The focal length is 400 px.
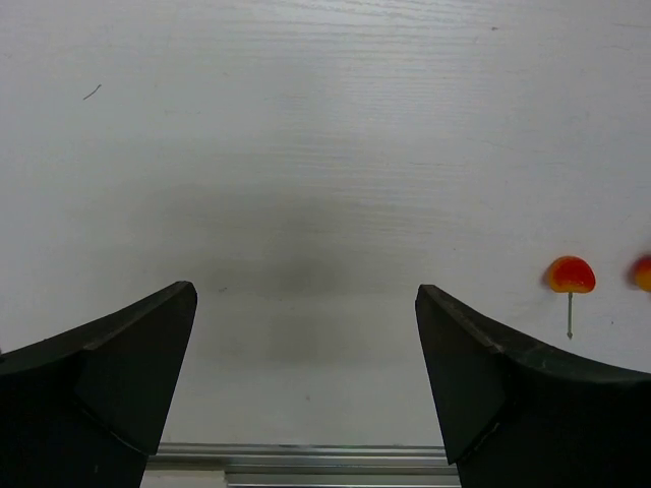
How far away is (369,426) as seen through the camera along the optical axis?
30.6cm

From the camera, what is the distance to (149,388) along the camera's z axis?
0.367 feet

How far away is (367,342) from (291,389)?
2.65 inches

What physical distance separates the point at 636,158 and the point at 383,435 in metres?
0.26

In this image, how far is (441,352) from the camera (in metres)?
0.12

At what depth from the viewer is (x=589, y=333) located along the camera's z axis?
0.28 metres

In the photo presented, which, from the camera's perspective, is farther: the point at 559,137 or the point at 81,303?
the point at 81,303

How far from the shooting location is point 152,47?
0.21 meters

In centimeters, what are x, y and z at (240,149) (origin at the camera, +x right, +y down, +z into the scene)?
(-4.4, -5.6, 22.9)

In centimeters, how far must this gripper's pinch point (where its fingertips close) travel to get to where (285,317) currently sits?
12.5

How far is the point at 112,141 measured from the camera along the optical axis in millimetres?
226

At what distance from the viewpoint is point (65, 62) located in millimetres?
210

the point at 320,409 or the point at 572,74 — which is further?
the point at 320,409

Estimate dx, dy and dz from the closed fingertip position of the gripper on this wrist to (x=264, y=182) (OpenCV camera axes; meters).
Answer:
(-0.026, -0.055, 0.087)

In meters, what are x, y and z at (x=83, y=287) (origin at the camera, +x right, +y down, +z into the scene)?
(-0.152, 0.026, 0.257)

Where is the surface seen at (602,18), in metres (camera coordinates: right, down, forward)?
(0.151, -0.121, 0.209)

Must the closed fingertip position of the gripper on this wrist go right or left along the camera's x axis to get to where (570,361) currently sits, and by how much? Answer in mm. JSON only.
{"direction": "right", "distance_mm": 54}

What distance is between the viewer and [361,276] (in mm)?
260

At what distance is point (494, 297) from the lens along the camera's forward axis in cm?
26.8

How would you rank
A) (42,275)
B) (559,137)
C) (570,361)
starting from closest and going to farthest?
(570,361) < (559,137) < (42,275)

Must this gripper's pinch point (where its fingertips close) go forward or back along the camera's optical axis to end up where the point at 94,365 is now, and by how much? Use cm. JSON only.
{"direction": "back", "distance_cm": 6.4}

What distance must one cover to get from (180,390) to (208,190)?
15.1 cm

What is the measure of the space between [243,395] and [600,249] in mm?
264

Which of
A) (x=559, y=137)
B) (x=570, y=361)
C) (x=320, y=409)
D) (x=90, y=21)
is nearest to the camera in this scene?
(x=570, y=361)

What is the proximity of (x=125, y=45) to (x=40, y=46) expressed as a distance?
0.146ft

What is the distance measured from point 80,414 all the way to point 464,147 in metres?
0.22

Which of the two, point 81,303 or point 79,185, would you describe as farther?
point 81,303
